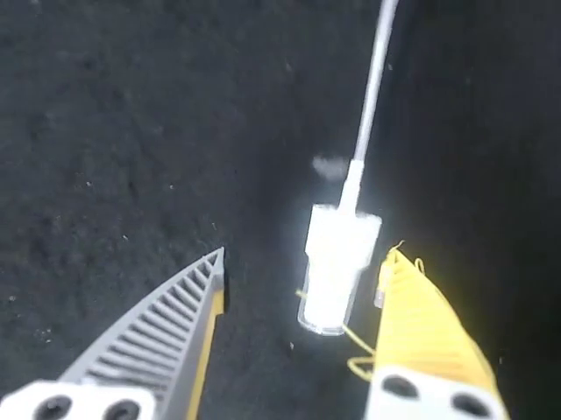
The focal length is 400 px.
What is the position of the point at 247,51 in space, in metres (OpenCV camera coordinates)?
(-0.008, -0.053, 0.138)

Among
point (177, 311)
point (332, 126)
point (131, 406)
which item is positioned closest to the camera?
point (131, 406)

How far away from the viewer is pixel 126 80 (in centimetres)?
14.1

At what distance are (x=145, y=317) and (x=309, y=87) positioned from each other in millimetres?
91

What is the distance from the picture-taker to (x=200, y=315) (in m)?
0.099

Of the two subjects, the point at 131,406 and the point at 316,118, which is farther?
the point at 316,118

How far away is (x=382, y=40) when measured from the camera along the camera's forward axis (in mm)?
135

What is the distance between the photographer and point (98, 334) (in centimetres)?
15.2

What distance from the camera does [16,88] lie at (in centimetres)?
14.4

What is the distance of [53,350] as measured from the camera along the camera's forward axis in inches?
6.05

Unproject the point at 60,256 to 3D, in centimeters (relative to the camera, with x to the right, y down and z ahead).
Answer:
(-7.8, 2.0, 14.9)

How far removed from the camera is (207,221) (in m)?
0.145

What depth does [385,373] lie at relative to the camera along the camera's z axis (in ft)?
0.256

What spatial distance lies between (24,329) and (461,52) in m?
0.187

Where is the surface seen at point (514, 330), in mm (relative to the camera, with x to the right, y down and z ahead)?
(88, 45, 144)

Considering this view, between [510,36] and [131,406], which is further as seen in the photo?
[510,36]

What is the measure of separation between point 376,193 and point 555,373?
0.093 meters

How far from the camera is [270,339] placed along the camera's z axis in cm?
14.8

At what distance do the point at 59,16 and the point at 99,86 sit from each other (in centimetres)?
2.8

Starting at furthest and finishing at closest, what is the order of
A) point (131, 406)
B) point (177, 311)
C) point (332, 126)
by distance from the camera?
point (332, 126)
point (177, 311)
point (131, 406)

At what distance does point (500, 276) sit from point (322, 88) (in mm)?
91

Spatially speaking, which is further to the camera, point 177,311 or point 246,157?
point 246,157

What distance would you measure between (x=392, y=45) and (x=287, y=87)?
0.124 feet
